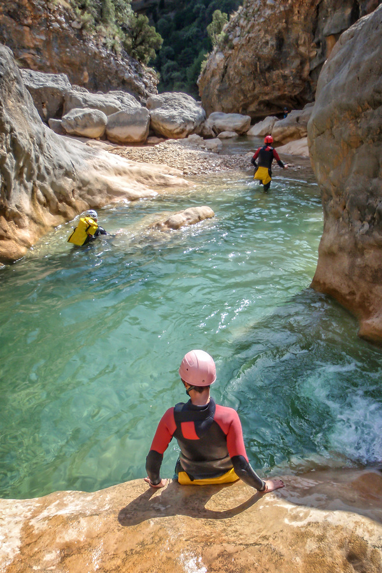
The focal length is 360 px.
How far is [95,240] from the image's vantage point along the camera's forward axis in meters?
6.91

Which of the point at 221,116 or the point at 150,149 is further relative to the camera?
the point at 221,116

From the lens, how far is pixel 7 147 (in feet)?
20.7

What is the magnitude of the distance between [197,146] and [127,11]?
60.0ft

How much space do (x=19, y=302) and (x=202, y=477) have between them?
3864mm

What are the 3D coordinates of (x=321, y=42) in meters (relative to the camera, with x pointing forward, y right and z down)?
(18.39, 6.71, -12.55)

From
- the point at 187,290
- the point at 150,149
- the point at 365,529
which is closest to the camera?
the point at 365,529

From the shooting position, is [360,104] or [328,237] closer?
[360,104]

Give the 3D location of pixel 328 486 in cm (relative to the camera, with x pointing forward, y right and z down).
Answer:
(213, 82, 119)

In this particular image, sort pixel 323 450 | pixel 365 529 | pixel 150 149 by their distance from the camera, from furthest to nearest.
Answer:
pixel 150 149, pixel 323 450, pixel 365 529

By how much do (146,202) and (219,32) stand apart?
2488cm

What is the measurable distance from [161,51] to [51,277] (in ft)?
150

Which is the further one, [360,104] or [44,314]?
[44,314]

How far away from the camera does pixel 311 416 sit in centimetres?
300

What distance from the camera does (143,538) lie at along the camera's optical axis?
5.58 feet

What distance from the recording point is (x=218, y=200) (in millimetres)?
9961

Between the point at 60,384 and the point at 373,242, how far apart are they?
342 cm

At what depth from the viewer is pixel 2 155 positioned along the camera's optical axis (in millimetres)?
6148

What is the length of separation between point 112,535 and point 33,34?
26610 millimetres

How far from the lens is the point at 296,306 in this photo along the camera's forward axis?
4602mm

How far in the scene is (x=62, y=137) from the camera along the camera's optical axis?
9.66 meters

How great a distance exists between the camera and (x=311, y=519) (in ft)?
5.57

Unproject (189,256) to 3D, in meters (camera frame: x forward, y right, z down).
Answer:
(6.40, -0.03, -0.54)
